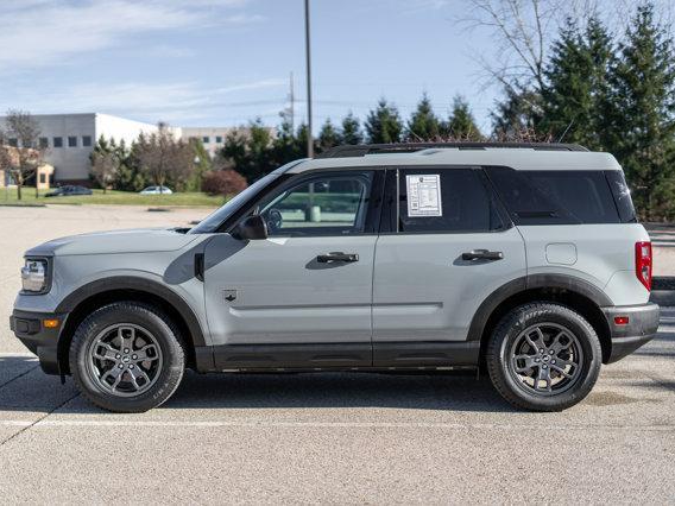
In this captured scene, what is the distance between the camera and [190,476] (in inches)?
180

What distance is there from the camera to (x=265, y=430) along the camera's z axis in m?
5.49

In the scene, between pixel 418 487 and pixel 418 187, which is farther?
pixel 418 187

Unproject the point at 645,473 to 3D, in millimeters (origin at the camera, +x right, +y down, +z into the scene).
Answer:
(1720, 1229, 4620)

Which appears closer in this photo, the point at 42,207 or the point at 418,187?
the point at 418,187

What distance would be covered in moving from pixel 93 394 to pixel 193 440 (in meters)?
1.01

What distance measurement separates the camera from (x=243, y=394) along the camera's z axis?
21.4 feet

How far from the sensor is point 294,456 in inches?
194

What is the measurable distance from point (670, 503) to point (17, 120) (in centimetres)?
6937

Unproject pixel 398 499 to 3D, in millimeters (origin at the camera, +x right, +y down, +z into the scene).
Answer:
(313, 1260, 4237)

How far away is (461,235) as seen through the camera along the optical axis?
588 centimetres

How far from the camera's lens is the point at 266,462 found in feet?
15.8

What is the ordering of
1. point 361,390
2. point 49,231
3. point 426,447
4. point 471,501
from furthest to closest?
point 49,231
point 361,390
point 426,447
point 471,501

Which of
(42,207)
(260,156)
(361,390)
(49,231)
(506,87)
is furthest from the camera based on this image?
(260,156)

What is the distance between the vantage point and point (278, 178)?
236 inches

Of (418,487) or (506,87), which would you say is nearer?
(418,487)

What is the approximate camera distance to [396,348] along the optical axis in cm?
583

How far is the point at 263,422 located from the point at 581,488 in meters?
2.23

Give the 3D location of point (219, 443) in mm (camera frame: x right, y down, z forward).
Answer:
(-741, 1195, 5197)

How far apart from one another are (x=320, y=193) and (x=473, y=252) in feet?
6.15

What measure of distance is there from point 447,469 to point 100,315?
2661 millimetres

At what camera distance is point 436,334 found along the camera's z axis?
5.87 metres

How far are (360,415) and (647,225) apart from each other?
93.6 ft
